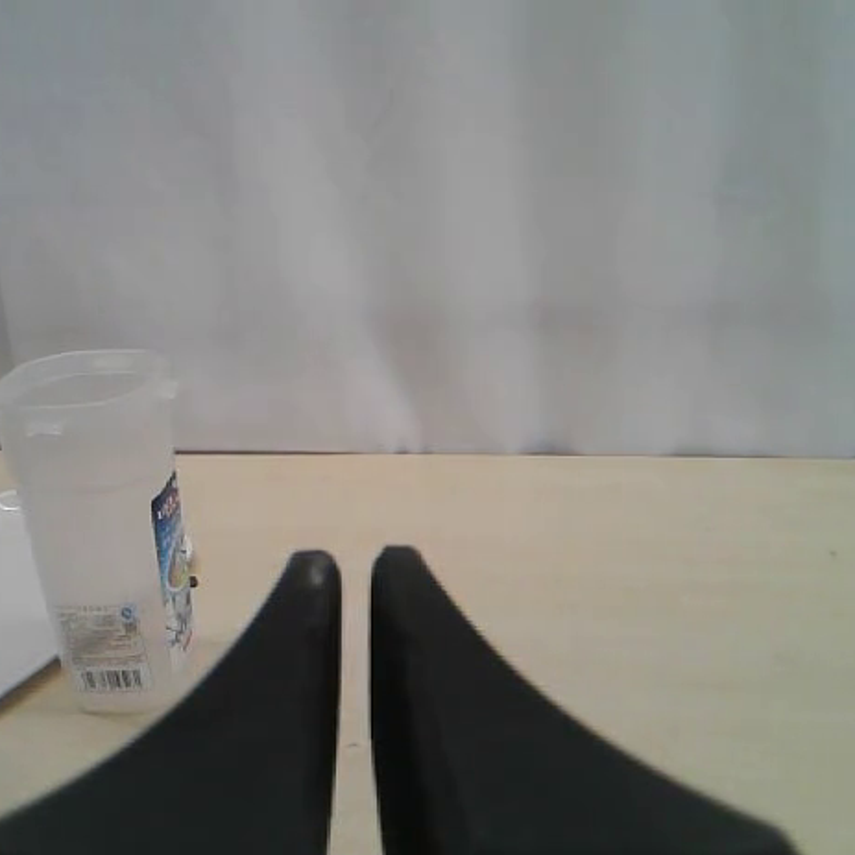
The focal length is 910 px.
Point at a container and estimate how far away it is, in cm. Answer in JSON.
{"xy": [82, 416], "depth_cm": 38.0}
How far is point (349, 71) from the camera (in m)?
0.617
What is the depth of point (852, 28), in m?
0.561
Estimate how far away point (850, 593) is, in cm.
50.1
